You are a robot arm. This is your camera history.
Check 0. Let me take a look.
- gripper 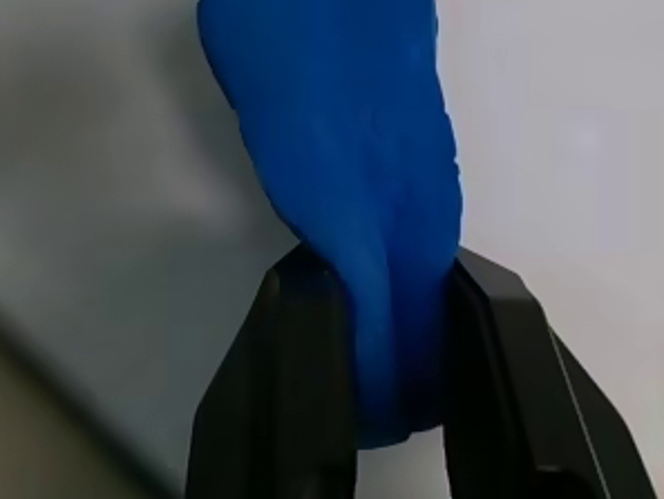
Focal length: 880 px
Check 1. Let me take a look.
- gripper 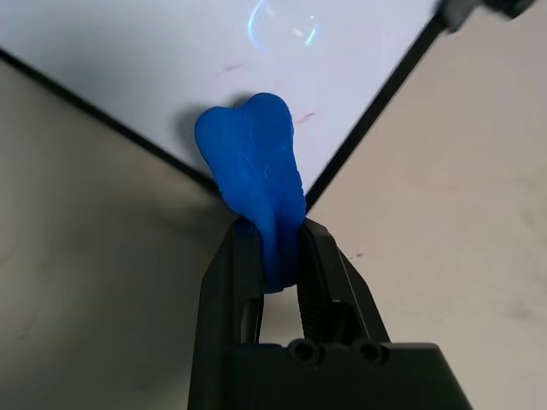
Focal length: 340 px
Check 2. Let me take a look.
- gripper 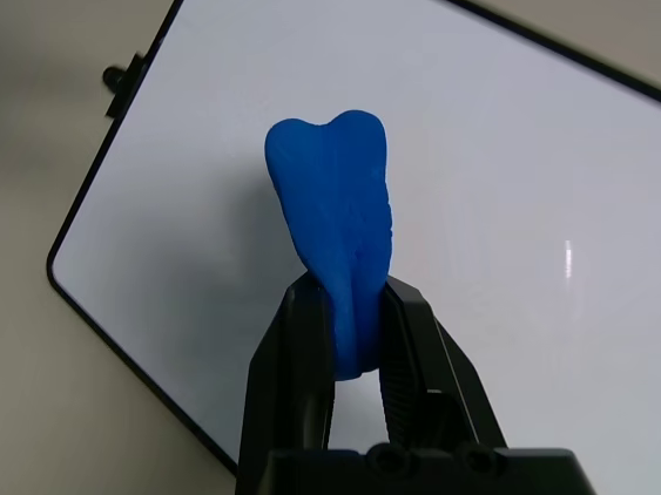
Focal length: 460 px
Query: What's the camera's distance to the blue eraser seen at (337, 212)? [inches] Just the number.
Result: 4.5
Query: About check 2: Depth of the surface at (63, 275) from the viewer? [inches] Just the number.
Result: 9.4
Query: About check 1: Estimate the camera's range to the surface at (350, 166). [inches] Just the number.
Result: 5.8
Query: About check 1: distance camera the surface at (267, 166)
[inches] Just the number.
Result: 4.5
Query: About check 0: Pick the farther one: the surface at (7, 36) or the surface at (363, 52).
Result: surface at (7, 36)
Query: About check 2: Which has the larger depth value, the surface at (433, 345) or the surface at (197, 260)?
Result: surface at (197, 260)
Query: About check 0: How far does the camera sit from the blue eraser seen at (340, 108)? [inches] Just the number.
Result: 4.5
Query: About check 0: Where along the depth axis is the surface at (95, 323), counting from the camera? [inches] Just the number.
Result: 6.5
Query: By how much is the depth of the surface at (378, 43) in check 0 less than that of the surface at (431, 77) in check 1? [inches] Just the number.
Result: 1.1
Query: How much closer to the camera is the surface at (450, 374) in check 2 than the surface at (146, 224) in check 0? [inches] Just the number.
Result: 3.0
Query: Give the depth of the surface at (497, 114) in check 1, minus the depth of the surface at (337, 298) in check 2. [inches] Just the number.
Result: 1.5
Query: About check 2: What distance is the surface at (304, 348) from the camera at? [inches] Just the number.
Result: 3.5
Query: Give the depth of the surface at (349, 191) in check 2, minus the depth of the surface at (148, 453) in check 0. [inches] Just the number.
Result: -2.0
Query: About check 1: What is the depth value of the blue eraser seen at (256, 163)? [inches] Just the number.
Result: 4.5
